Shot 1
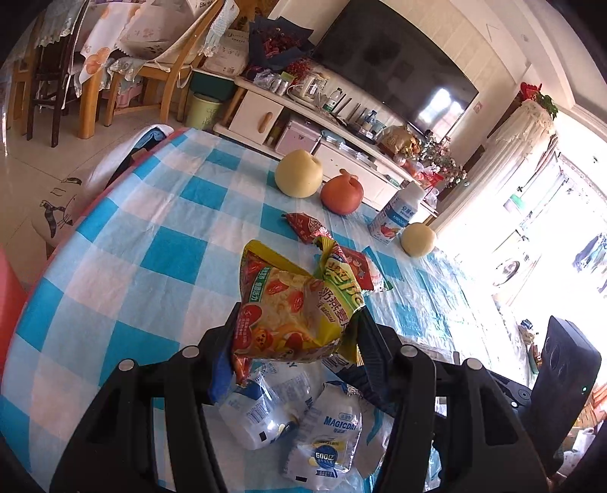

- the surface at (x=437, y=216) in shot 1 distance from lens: 173.9 centimetres
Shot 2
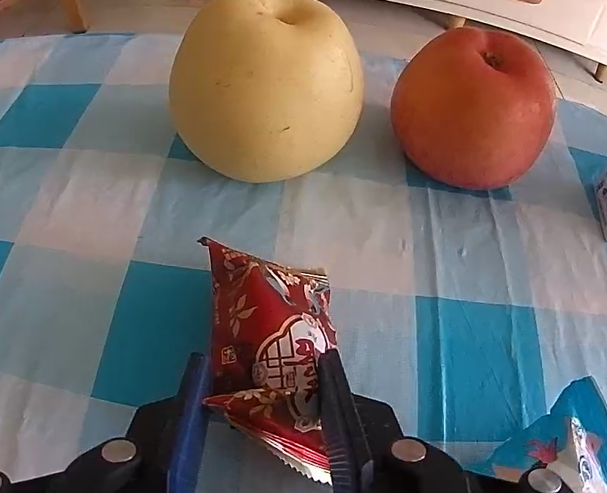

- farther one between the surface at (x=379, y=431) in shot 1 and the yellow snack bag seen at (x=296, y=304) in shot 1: the surface at (x=379, y=431) in shot 1
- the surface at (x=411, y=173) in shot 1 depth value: 152.4 centimetres
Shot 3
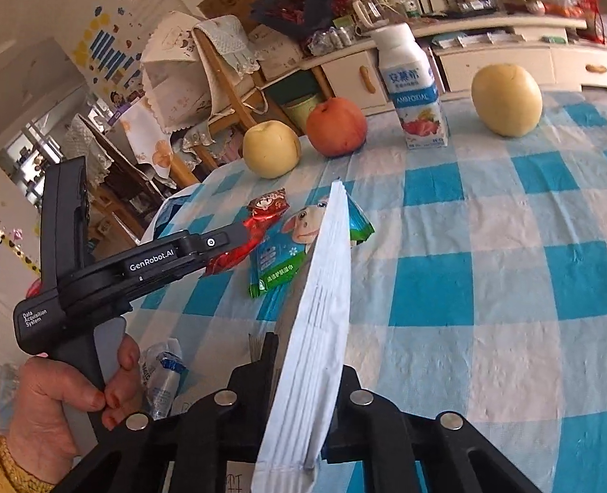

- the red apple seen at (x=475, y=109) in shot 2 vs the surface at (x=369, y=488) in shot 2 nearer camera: the surface at (x=369, y=488) in shot 2
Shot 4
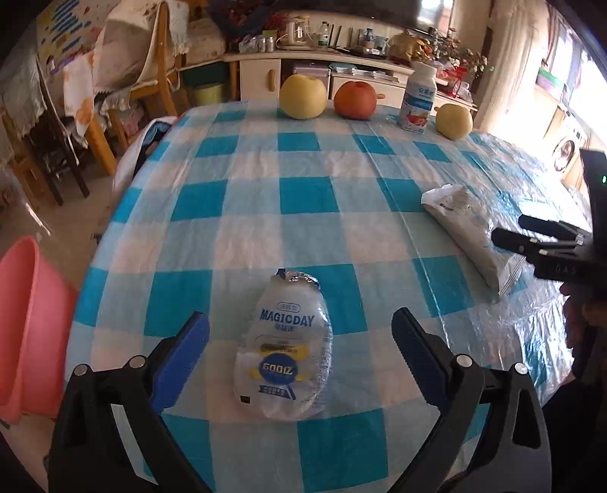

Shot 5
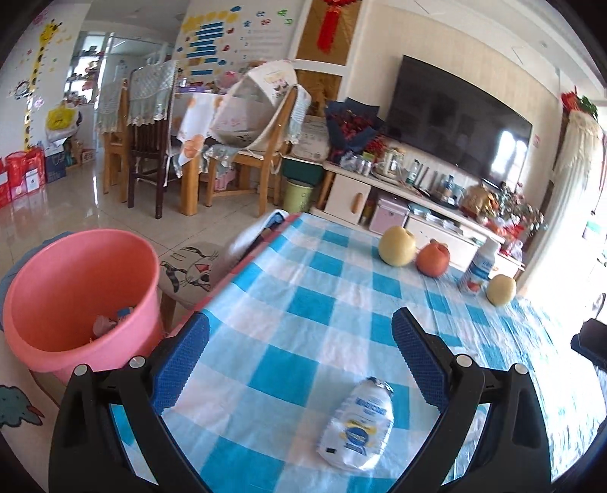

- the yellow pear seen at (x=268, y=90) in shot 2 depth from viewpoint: 14.9 centimetres
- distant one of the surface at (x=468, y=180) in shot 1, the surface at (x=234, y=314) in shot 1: the surface at (x=468, y=180) in shot 1
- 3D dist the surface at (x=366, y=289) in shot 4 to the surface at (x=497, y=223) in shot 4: 21.5 centimetres
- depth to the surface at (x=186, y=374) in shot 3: 23.2 centimetres
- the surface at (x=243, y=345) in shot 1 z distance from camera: 8.7 centimetres
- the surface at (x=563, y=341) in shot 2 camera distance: 16.6 centimetres
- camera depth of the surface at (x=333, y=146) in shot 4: 29.3 centimetres
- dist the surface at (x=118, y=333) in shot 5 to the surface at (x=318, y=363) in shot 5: 19.4 centimetres
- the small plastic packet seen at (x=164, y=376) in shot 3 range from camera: 20.6 centimetres
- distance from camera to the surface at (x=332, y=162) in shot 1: 143.0 centimetres
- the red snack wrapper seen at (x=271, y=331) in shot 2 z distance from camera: 12.8 centimetres
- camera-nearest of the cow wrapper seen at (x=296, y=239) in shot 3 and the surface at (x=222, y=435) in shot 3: the surface at (x=222, y=435) in shot 3
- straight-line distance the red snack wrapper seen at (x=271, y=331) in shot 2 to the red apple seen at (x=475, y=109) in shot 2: 11.7 centimetres
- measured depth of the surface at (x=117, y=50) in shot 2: 25.1 centimetres
